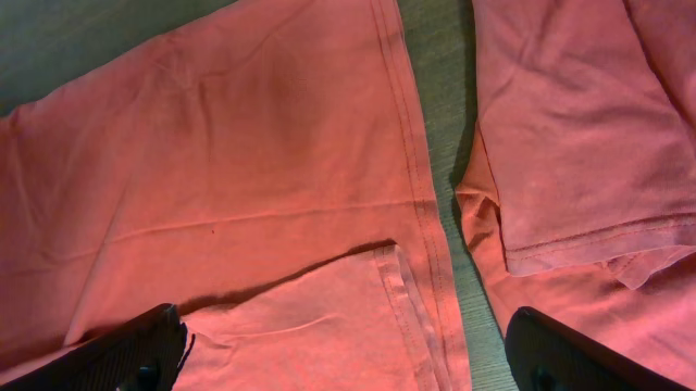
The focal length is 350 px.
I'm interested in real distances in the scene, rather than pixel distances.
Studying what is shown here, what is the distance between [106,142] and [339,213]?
20.1 cm

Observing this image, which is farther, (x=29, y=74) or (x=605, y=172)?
(x=29, y=74)

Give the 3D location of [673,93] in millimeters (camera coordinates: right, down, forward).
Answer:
(180, -55, 192)

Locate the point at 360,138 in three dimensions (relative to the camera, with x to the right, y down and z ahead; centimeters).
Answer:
(1.1, -3.8, 24.0)

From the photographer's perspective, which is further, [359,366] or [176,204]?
[176,204]

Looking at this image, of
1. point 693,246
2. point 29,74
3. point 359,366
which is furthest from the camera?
point 29,74

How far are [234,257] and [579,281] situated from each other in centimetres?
23.4

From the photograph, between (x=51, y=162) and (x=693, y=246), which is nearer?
(x=693, y=246)

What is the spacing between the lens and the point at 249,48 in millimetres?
251

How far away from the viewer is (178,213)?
27.4 centimetres

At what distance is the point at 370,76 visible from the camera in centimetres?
23.5

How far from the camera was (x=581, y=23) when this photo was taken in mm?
198

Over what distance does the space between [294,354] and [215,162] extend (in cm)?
15.5

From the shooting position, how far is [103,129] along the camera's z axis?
28.2 cm

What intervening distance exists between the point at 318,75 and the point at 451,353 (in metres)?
0.21

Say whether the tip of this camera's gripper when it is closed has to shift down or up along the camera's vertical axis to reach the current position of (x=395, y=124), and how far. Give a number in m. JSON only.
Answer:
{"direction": "up", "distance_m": 0.082}

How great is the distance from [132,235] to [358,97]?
0.695 feet

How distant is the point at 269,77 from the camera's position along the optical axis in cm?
25.0

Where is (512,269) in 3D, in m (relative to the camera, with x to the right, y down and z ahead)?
(0.105, 0.047, 0.221)

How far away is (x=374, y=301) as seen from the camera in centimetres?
24.5

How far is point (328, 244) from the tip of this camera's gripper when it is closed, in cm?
15.5

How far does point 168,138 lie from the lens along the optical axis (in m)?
0.27

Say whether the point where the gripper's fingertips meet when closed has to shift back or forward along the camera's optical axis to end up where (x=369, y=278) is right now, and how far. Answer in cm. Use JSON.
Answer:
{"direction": "forward", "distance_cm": 15.0}

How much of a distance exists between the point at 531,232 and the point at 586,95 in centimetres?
8.6

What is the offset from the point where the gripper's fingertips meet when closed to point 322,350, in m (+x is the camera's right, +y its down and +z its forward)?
(-0.016, 0.078, 0.161)

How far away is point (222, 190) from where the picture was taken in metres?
0.27

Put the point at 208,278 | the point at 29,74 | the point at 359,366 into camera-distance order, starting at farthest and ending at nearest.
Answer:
the point at 29,74 → the point at 208,278 → the point at 359,366
